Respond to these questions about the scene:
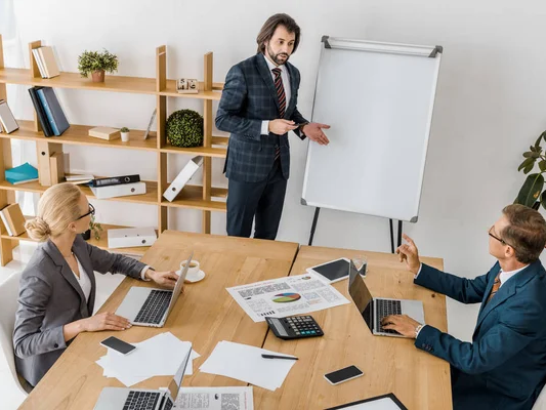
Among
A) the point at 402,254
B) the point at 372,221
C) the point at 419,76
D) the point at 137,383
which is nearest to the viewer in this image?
the point at 137,383

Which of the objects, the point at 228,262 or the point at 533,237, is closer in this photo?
the point at 533,237

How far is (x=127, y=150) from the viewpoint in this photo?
4671 millimetres

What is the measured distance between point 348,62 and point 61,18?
77.6 inches

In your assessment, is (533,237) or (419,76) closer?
(533,237)

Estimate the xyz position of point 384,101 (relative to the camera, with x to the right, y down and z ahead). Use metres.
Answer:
(0.68, -0.63, 3.96)

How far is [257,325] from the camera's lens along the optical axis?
2.57 meters

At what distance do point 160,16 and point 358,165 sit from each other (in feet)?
5.38

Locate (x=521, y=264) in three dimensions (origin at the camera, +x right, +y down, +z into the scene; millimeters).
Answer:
(953, 229, 2487)

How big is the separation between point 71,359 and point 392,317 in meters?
1.21

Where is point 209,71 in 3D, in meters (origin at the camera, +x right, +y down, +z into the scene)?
(-0.41, -0.87, 4.24)

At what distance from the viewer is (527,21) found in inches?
157

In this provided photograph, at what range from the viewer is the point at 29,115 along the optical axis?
185 inches

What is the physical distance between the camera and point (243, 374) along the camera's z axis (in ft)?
7.47

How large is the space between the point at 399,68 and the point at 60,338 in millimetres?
2503

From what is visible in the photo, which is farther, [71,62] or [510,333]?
[71,62]

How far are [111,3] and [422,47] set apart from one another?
2.06 metres

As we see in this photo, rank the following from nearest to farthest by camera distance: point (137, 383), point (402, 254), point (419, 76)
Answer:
point (137, 383)
point (402, 254)
point (419, 76)

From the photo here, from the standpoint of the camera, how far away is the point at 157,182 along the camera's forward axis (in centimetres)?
470

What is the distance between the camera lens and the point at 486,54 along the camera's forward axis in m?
4.09

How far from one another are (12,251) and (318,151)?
241cm

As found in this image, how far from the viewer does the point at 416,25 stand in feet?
13.5

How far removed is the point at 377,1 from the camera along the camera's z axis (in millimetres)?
4105
